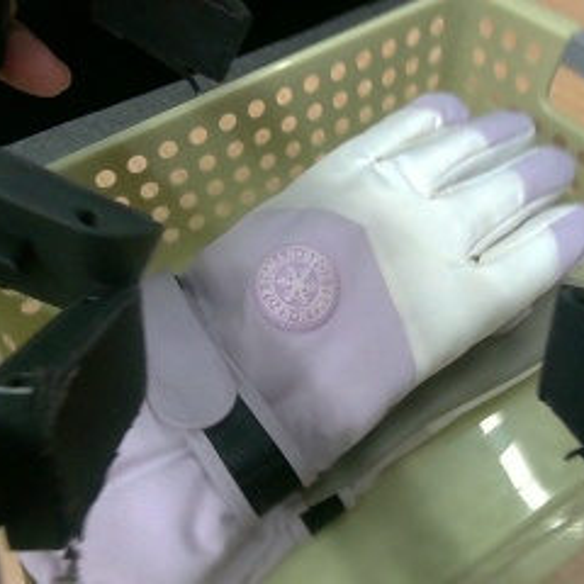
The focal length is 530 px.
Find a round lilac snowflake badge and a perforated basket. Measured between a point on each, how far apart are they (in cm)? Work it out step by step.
Round lilac snowflake badge: pixel (298, 285), depth ≈ 17.9 cm
Perforated basket: pixel (480, 512), depth ≈ 19.6 cm
Offset in the image plane ≈ 10.8 cm
Depth offset = 19.6 - 17.9 = 1.7 cm
Straight-line distance = sqrt(offset in the image plane^2 + depth offset^2) = sqrt(10.8^2 + 1.7^2) = 10.9 cm
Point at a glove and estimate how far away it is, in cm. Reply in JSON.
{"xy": [407, 249], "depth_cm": 18.5}
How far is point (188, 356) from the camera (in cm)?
17.0
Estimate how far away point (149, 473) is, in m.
0.153
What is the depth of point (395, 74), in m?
0.273
